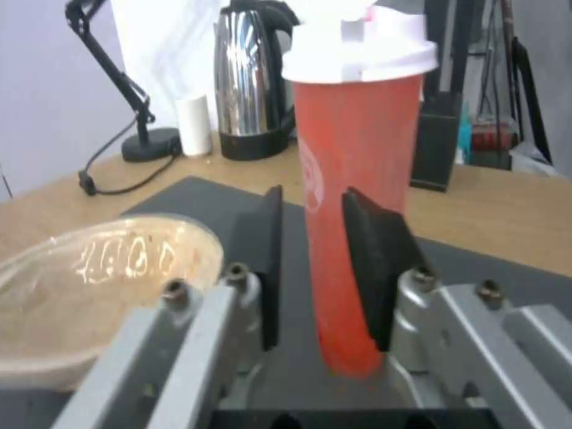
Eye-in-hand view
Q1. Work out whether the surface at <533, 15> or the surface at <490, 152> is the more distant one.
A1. The surface at <533, 15>

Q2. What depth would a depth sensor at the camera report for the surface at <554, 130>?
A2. 2.37m

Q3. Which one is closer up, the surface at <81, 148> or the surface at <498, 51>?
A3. The surface at <81, 148>

